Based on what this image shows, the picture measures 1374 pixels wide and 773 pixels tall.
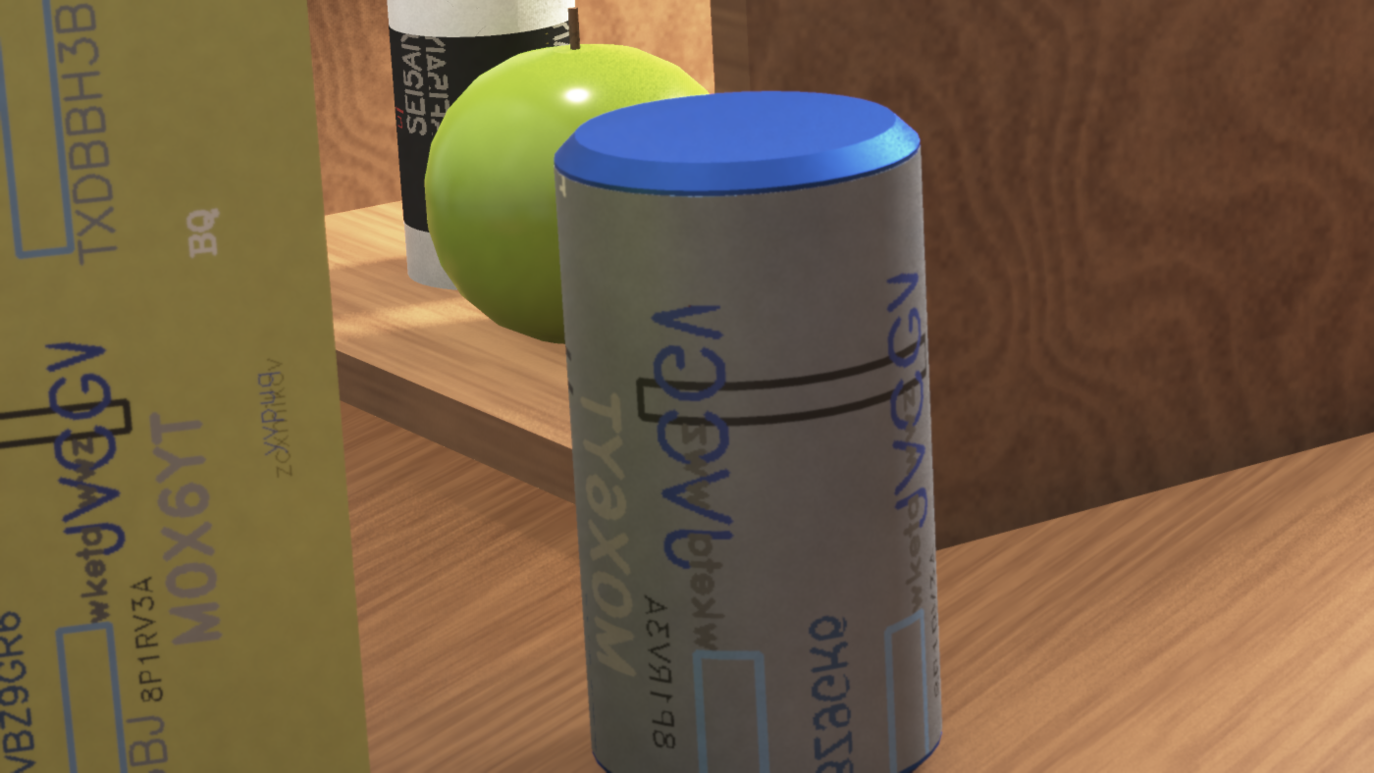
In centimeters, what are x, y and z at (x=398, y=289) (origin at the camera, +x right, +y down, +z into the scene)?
(-7.7, -2.6, 102.8)

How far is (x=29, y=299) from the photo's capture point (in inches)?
24.13

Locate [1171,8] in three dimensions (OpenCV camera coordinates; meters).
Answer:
(0.106, -0.083, 0.845)

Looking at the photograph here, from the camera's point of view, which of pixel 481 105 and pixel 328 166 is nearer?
pixel 481 105

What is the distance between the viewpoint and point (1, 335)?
61.3cm

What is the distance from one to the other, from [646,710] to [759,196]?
0.328 ft

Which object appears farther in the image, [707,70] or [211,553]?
[707,70]

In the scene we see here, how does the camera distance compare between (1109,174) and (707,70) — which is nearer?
(1109,174)

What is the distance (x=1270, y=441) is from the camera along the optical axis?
0.888 meters

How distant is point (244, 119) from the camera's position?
2.013ft

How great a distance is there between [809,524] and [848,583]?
0.014 metres

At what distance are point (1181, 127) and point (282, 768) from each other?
300 mm

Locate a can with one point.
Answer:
(752,435)

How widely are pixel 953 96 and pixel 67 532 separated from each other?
26.2cm

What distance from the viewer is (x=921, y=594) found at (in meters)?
0.705

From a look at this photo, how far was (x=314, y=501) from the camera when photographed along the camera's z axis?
0.633 meters

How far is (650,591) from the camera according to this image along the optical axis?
69.2 centimetres

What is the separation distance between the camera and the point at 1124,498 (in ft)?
2.844
